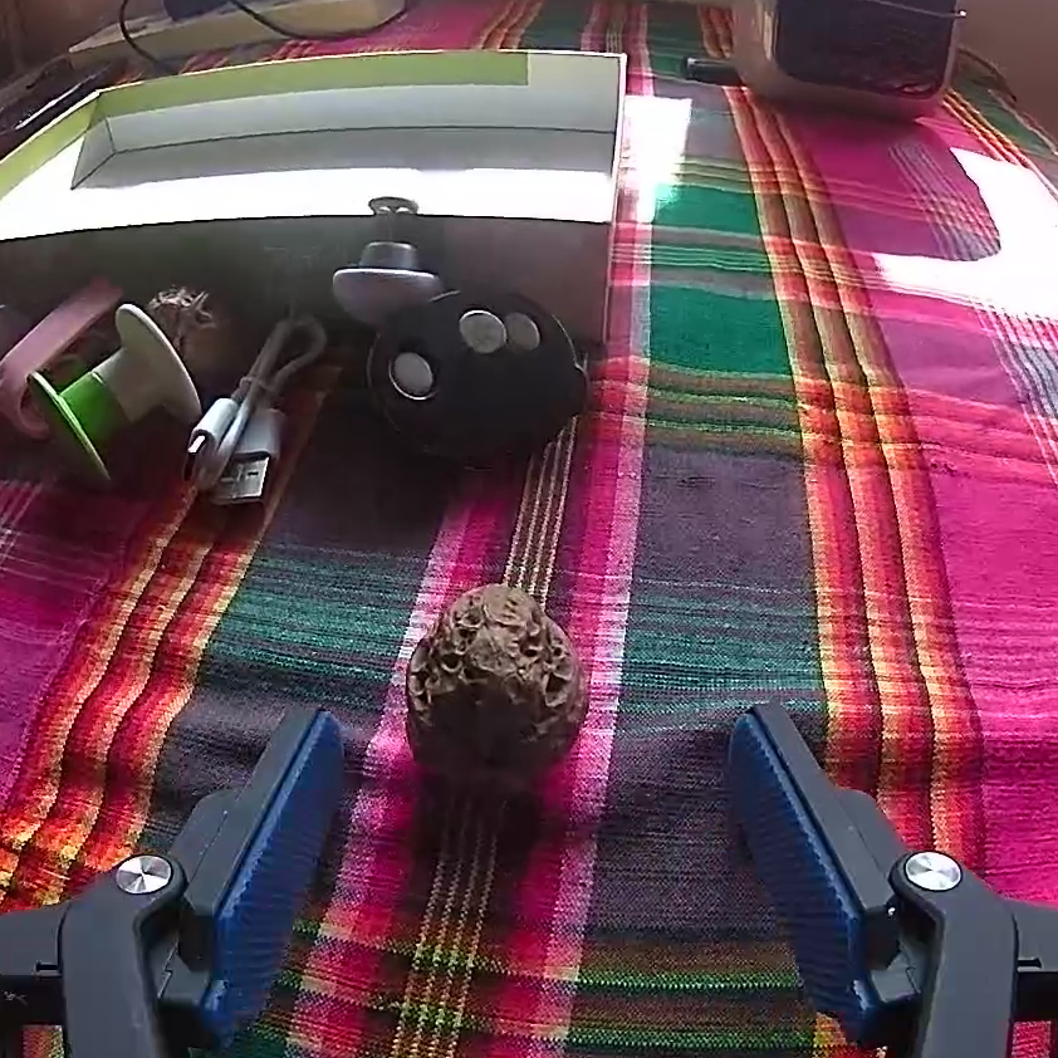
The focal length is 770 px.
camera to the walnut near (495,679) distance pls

102 millimetres

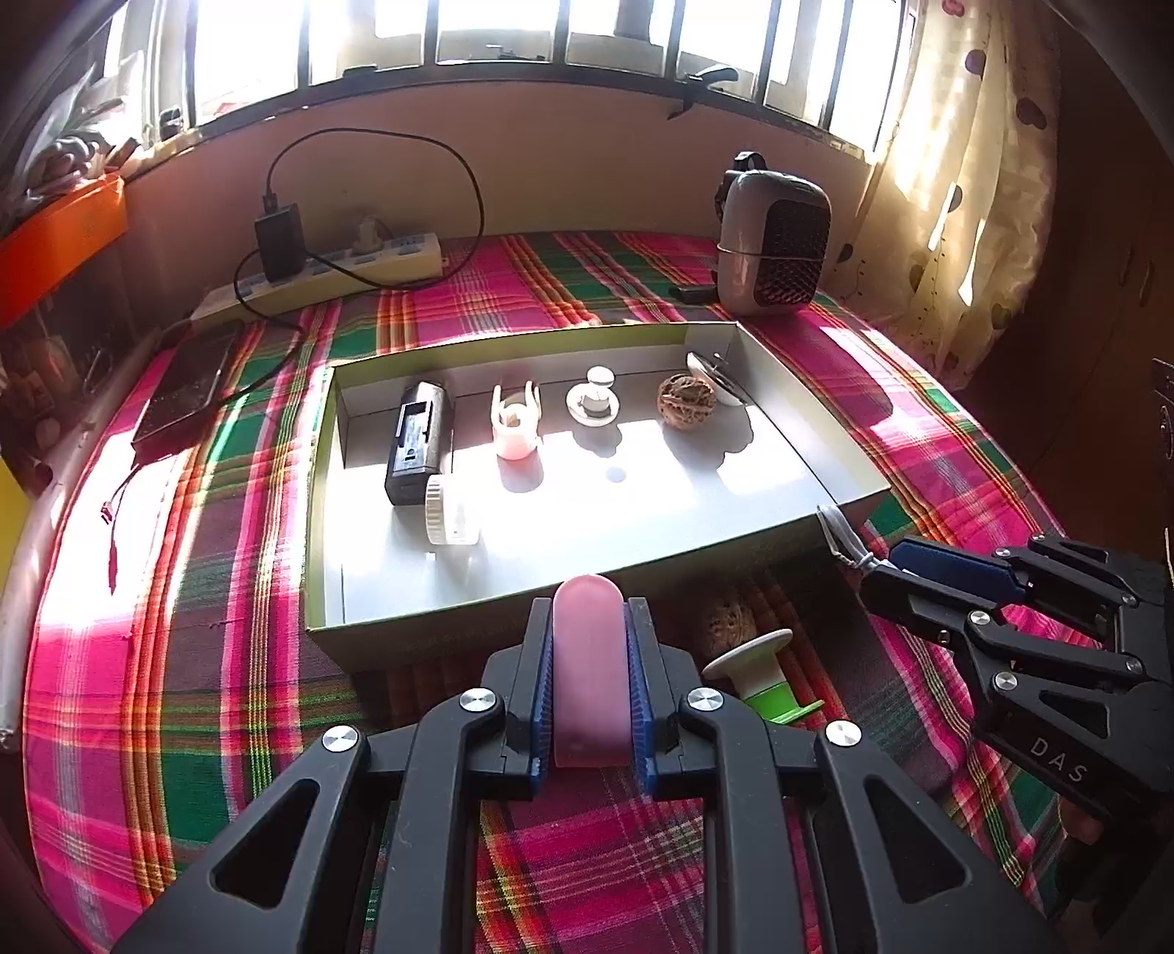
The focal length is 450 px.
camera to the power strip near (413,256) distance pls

340 millimetres

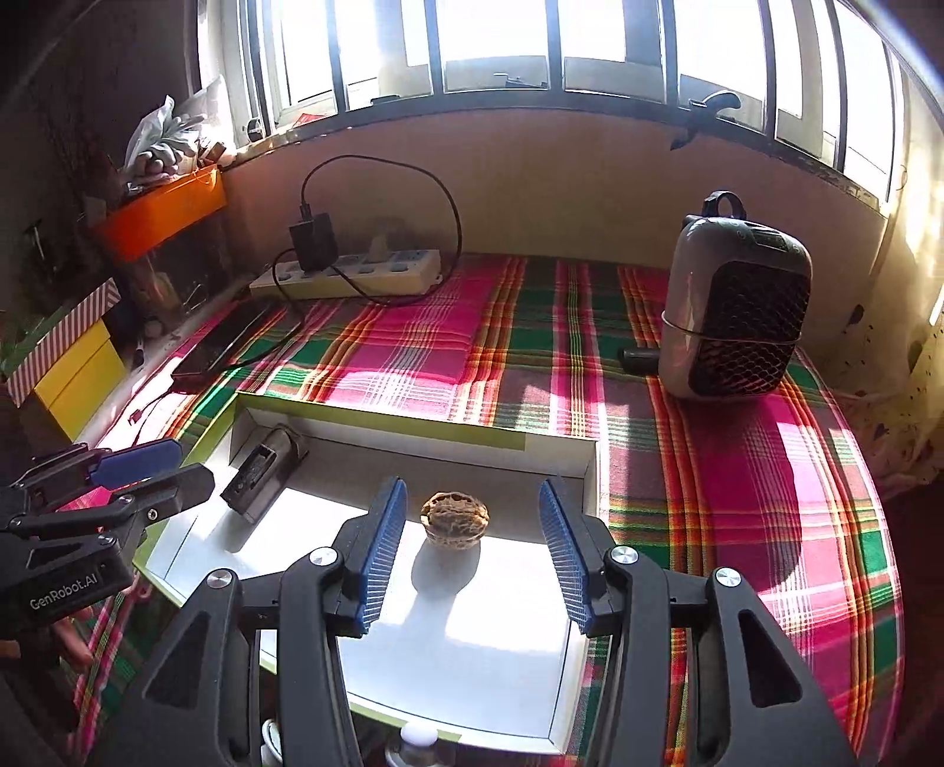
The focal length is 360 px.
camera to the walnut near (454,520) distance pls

160 millimetres

